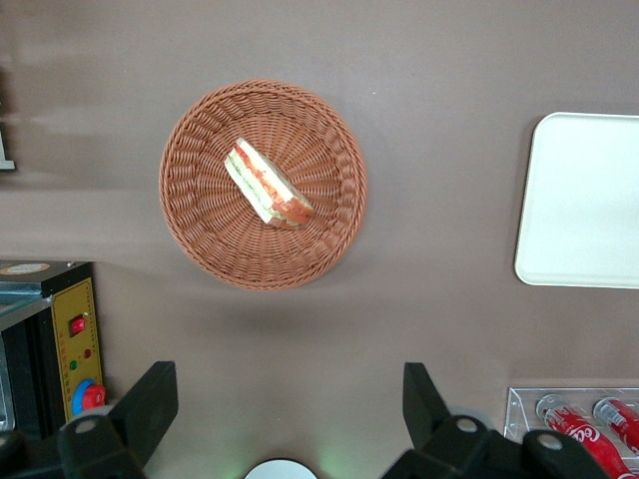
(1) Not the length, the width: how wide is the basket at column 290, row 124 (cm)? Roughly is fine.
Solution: 29 centimetres
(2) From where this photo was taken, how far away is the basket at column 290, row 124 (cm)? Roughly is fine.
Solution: 56 centimetres
